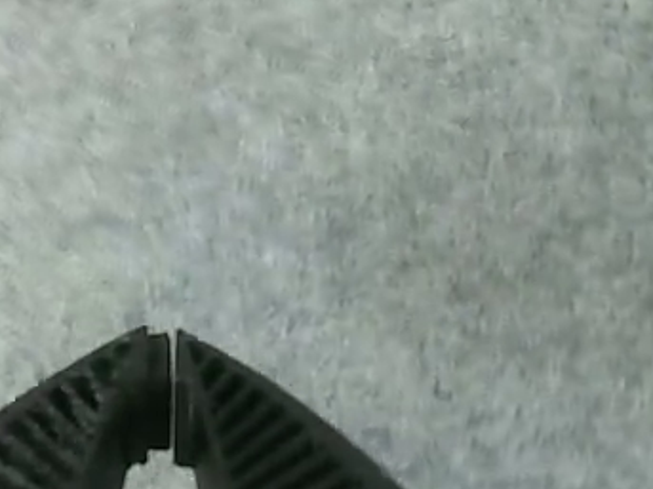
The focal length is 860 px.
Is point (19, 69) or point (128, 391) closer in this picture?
point (128, 391)

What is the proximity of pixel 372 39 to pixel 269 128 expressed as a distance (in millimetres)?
26

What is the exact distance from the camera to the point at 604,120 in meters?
0.170

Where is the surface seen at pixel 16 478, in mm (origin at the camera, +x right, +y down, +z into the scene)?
(-34, 26, 92)

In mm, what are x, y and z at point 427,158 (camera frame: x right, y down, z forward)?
(19, -17, 170)

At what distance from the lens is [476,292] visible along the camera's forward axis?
0.559 ft

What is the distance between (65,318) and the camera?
0.558 ft

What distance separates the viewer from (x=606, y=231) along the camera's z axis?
170 millimetres

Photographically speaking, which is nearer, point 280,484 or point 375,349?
point 280,484

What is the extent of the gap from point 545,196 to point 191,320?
72 millimetres

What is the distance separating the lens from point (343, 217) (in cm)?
17.0

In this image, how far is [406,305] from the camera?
0.559 ft

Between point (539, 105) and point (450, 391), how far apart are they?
0.187ft

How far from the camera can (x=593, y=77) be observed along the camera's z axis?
17.0 cm

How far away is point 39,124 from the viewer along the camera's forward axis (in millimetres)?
171

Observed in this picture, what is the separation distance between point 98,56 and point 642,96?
10.5 cm

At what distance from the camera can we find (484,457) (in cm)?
17.0

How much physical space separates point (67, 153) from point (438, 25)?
0.255 ft

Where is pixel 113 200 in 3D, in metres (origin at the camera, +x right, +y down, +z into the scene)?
(-0.043, -0.009, 0.170)

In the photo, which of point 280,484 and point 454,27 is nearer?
point 280,484
